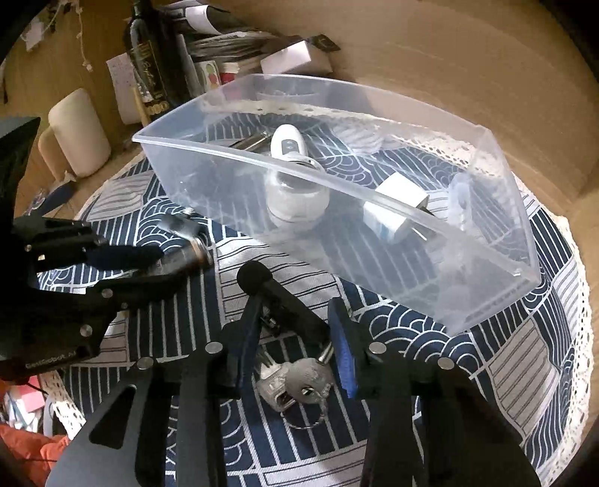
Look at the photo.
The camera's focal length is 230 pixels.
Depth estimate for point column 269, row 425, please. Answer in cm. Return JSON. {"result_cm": 9.3}
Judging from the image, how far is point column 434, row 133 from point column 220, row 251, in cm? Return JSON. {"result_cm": 22.7}
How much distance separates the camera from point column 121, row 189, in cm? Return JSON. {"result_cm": 20.6}
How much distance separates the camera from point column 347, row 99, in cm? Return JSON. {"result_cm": 19.4}
